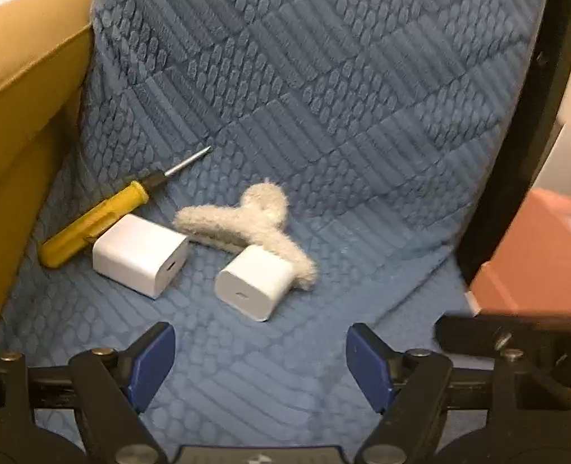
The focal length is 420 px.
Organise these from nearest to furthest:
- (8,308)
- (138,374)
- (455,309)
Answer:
(138,374), (8,308), (455,309)

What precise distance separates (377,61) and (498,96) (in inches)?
4.56

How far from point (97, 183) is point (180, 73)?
10.9 centimetres

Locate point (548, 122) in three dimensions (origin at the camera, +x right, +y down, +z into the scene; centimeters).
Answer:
(25.3, -10.8, 33.8)

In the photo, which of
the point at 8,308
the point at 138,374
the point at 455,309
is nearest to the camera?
the point at 138,374

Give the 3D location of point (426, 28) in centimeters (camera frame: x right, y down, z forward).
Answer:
(12.2, -17.5, 31.7)

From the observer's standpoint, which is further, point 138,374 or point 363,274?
point 363,274

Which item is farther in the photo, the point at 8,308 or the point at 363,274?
the point at 363,274

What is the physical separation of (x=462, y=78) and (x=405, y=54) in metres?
0.056

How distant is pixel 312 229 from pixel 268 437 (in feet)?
0.619

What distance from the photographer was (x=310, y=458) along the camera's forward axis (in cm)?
6.1

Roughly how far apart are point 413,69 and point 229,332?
0.868ft

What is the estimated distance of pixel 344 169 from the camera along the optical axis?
1.217 feet

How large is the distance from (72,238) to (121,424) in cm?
24.1

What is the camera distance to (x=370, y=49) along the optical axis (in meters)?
0.327

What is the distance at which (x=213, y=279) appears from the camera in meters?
0.304

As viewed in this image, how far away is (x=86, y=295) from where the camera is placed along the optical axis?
0.859ft

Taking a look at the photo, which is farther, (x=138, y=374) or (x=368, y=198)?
(x=368, y=198)

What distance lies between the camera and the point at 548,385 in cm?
8.0

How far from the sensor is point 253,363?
0.243 meters

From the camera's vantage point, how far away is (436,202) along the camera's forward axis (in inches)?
15.22

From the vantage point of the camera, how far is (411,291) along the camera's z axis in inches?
12.47

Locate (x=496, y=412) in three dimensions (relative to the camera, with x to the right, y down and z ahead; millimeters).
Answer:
(43, 36, 71)
